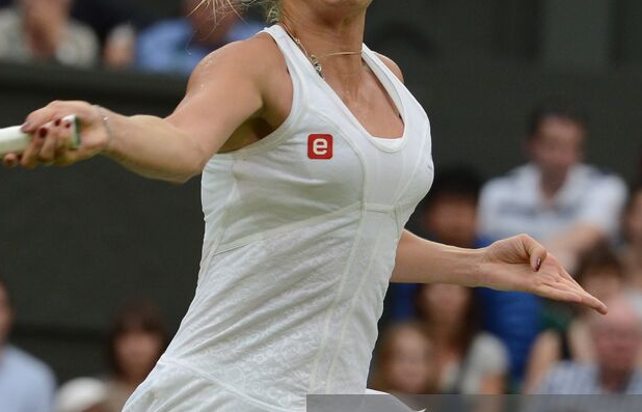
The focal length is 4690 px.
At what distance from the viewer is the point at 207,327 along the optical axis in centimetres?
921

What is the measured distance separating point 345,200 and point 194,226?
10.6m

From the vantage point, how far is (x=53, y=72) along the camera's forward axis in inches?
769

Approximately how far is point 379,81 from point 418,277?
49cm

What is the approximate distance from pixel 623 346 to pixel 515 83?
346 cm

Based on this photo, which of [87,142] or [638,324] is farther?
[638,324]

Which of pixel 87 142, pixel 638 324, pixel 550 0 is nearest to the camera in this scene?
pixel 87 142

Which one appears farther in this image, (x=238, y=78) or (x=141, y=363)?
(x=141, y=363)

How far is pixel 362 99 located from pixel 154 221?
34.2ft

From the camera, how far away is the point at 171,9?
21.0m

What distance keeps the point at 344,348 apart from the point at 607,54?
38.8 ft

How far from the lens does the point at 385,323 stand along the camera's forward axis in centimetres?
1923

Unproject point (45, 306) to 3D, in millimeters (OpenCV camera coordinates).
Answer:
(-1153, 421, 19618)

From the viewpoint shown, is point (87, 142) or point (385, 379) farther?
point (385, 379)

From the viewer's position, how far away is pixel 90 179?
65.0 feet

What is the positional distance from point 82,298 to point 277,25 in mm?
10332

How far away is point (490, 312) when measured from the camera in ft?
60.4

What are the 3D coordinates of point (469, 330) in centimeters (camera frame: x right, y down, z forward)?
(57, 48, 1802)

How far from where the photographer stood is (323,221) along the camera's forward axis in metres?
9.12

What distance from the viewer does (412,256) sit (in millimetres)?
9912

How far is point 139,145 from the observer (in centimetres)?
804

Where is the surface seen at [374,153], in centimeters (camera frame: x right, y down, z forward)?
(10, -10, 912)

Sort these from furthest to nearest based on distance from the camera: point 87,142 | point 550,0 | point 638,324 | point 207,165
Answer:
point 550,0 > point 638,324 > point 207,165 > point 87,142
